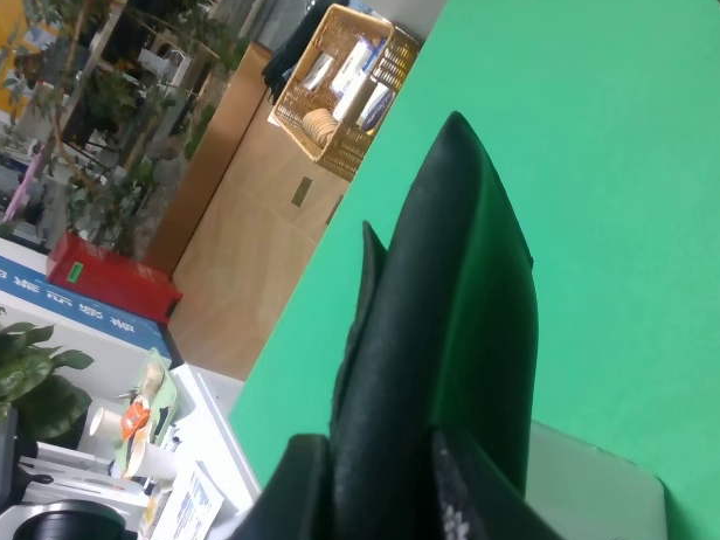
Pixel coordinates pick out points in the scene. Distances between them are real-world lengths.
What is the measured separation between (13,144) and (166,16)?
1083mm

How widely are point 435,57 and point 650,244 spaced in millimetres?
378

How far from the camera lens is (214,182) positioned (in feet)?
14.14

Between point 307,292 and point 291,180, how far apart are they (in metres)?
2.75

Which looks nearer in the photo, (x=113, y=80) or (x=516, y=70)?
(x=516, y=70)

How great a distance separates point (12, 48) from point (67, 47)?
267 mm

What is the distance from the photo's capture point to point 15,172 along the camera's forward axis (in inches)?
151.56

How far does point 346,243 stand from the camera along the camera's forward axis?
0.70 meters

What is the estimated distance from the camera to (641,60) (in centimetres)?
46.6

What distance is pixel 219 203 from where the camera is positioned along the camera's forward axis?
4.17 meters

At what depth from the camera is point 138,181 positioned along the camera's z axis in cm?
410.7

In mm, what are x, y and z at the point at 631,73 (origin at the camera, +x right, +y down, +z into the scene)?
(178, -129, 468)

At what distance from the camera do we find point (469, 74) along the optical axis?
2.085ft

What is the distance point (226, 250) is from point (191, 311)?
373 millimetres

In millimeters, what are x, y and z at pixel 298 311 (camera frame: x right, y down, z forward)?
(-63, 42, 716)

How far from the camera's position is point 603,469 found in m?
0.30

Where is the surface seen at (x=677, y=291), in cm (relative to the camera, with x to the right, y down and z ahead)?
(16.4, 1.1, 36.7)

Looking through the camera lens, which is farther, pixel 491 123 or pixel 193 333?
pixel 193 333

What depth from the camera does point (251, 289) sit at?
322.5 centimetres

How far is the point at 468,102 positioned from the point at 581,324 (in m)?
0.28

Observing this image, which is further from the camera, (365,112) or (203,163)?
(203,163)

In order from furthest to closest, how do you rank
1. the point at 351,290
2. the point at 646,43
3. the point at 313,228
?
the point at 313,228, the point at 351,290, the point at 646,43

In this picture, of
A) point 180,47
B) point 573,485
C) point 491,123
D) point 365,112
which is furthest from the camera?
point 180,47
